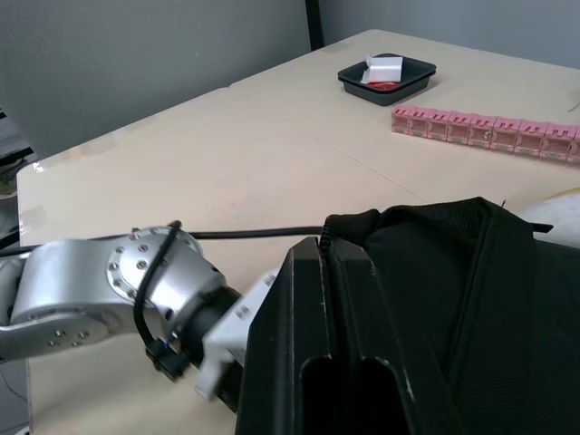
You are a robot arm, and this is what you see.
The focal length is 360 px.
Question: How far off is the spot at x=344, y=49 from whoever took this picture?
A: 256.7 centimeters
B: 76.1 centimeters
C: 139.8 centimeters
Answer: B: 76.1 centimeters

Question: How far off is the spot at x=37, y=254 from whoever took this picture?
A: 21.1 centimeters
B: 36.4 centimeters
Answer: A: 21.1 centimeters

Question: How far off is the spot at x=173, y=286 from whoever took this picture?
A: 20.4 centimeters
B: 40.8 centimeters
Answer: A: 20.4 centimeters

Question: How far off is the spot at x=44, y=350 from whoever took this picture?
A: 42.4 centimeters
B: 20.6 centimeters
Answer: B: 20.6 centimeters

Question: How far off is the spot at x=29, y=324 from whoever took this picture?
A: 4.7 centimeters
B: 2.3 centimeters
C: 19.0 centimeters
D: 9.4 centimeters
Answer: C: 19.0 centimeters

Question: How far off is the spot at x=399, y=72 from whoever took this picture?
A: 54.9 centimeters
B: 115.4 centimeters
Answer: A: 54.9 centimeters

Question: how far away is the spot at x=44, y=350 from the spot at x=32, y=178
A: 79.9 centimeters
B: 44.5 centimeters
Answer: B: 44.5 centimeters

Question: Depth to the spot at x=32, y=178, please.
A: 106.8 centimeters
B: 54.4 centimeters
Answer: B: 54.4 centimeters

